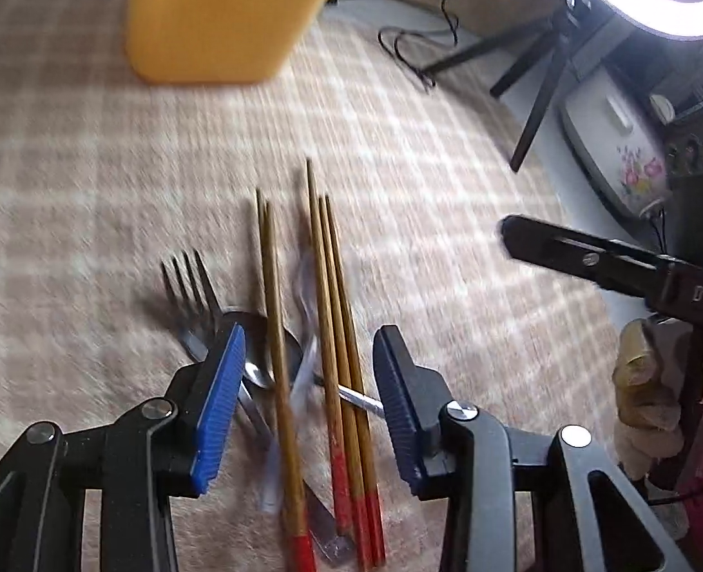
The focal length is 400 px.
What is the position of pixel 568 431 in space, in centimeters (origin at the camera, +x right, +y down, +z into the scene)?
(4.7, 3.2, 7.2)

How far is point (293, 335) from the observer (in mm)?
208

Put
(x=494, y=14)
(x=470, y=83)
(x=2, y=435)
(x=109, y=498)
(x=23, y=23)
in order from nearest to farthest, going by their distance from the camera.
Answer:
(x=109, y=498) < (x=2, y=435) < (x=23, y=23) < (x=470, y=83) < (x=494, y=14)

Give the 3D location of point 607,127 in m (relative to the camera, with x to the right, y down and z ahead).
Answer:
(0.405, -0.224, 0.485)

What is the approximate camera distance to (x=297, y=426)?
0.189 meters

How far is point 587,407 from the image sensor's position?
326 mm

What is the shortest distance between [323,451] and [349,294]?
0.303 ft

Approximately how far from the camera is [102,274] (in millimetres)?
166

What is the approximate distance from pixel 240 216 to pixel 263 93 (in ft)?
0.366

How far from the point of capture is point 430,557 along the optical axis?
0.198 meters

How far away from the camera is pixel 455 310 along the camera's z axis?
277mm

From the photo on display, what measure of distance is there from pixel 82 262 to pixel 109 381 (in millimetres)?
60

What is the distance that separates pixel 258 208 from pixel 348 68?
0.652ft

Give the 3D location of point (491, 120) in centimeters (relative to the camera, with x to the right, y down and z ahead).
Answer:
(17.7, -19.6, 43.6)

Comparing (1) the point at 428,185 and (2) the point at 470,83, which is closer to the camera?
(1) the point at 428,185

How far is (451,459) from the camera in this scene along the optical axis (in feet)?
0.242

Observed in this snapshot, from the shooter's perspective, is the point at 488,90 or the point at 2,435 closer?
the point at 2,435

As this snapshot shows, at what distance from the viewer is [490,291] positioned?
0.305 metres

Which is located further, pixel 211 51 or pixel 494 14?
pixel 494 14

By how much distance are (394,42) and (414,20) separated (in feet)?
0.412

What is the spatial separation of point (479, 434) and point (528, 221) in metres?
0.106

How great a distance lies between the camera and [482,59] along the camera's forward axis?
523 millimetres

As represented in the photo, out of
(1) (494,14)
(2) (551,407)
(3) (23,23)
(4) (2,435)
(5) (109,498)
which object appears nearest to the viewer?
(5) (109,498)
